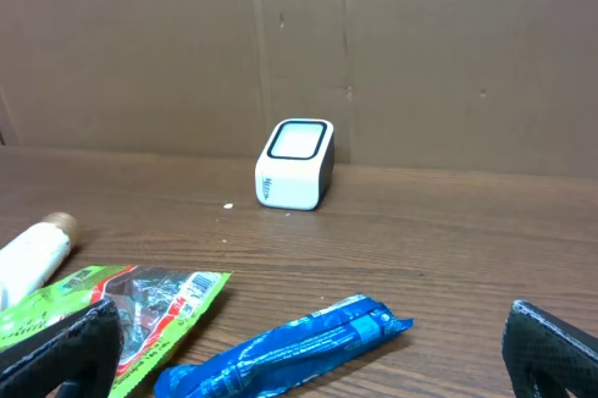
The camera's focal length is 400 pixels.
A person faces the camera. To push the blue wrapper toward the white tube, which way should they slide it, their left or right?
right
If the arm was aimed at the white tube but stopped at the blue wrapper, on which side of its target did it miss, right or left?
right
After turning this image 90 degrees to the left, is the green snack bag located at (160, 296) in the top or bottom half?
bottom
If the green snack bag located at (160, 296) gets towed away from the middle of the image, which side goes first, left or right?
left
